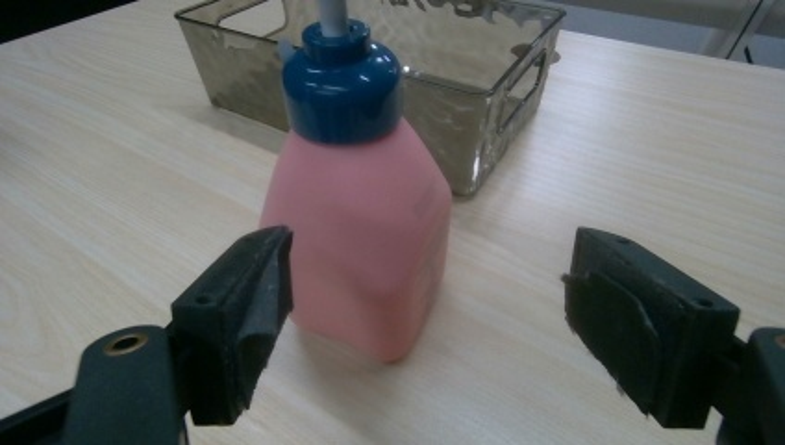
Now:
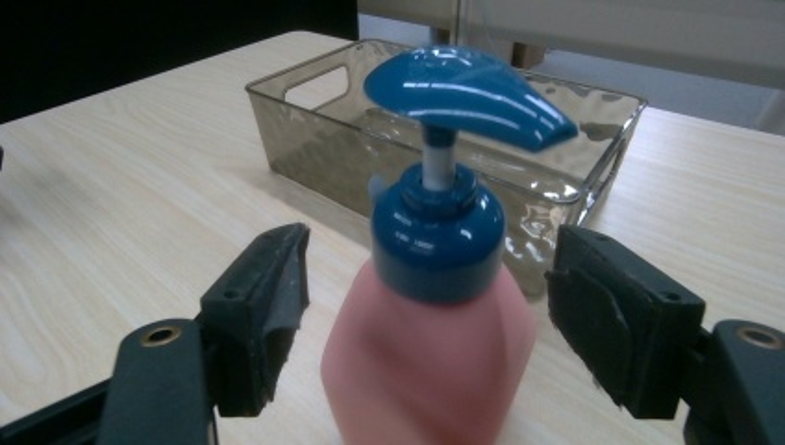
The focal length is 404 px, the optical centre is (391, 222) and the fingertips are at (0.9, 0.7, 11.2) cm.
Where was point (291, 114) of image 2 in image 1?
[225, 40]
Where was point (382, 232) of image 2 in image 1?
[292, 86]
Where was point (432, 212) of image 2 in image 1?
[332, 55]
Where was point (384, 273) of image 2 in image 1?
[297, 125]
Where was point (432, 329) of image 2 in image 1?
[344, 170]
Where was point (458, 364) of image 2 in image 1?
[371, 200]
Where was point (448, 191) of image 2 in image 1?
[343, 36]
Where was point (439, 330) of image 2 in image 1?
[350, 171]
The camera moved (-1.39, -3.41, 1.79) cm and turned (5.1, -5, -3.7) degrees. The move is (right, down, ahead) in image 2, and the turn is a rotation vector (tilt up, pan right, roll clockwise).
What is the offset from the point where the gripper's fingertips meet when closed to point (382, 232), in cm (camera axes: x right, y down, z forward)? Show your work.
In image 1: (292, 86)
Lens distortion: small
With the camera's turn undone = (292, 86) rotated by (-5.1, 5, 3.7) degrees = (338, 122)
Parallax in y = 122 - 232 = -110 px
Pixels from centre = 122 - 222 = -100 px
Depth = (focal length × move down - pixels from centre × move ahead) / parallax = (404 × (-3.41) - (-100) × 1.79) / (-110) = (-1377.64 - (-179)) / (-110) = -1198.64 / (-110) = 10.9 cm
Right of the camera = (x - centre x) × depth / focal length = (382 - 391) × 10.9 / 404 = -0.2 cm
Down from the camera = (y - centre y) × depth / focal length = (232 - 222) × 10.9 / 404 = 0.3 cm
From the fingertips = (right, down, depth) - fingertips = (-0.2, 0.3, 10.9) - (0.9, 0.7, 11.2) = (-1.1, -0.4, -0.3) cm
Between the fingers? yes
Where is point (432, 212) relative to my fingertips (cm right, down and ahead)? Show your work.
In image 1: (332, 55)
Lens distortion: small
With the camera's turn undone = (332, 55) rotated by (-5.1, 5, 3.7) degrees = (378, 95)
Parallax in y = 95 - 212 = -117 px
Pixels from centre = 95 - 222 = -127 px
Depth = (focal length × move down - pixels from centre × move ahead) / parallax = (404 × (-3.41) - (-127) × 1.79) / (-117) = (-1377.64 - (-227.33)) / (-117) = -1150.31 / (-117) = 9.8 cm
Right of the camera = (x - centre x) × depth / focal length = (432 - 391) × 9.8 / 404 = 1.0 cm
Down from the camera = (y - centre y) × depth / focal length = (212 - 222) × 9.8 / 404 = -0.2 cm
From the fingertips = (right, down, depth) - fingertips = (1.0, -0.2, 9.8) - (0.9, 0.7, 11.2) = (0.1, -0.9, -1.4) cm
Between the fingers? maybe
